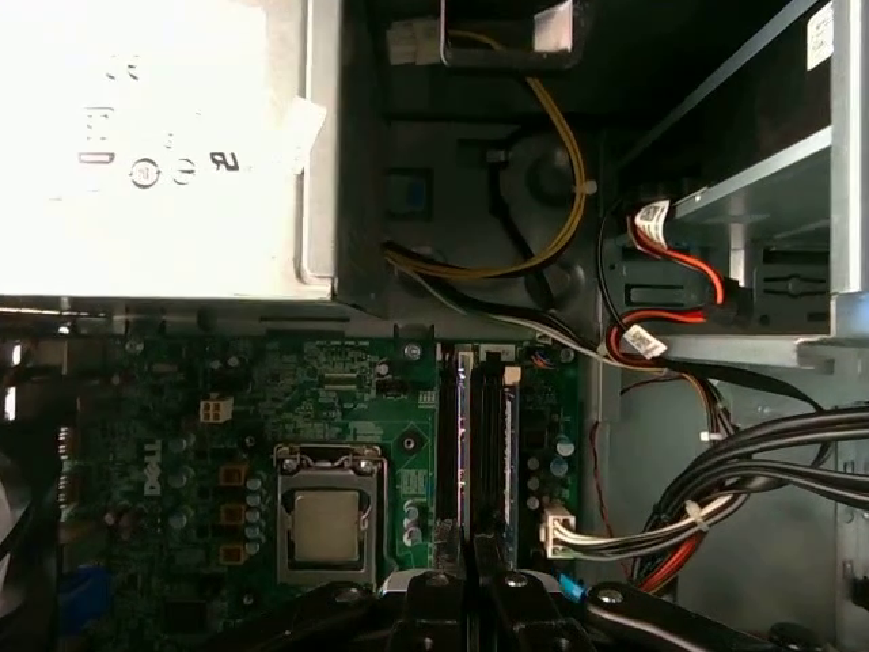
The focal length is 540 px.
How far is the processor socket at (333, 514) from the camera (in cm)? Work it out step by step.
Actual size ≈ 4.7 cm
Edges: (277, 514), (379, 514)
Size in the image = 379 − 277 = 102 px
Depth = focal length × actual size ÷ size in the image = 540 × 4.7 ÷ 102 = 24.9 cm
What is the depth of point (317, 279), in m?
0.11
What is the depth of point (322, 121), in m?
0.11
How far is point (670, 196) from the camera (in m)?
0.19
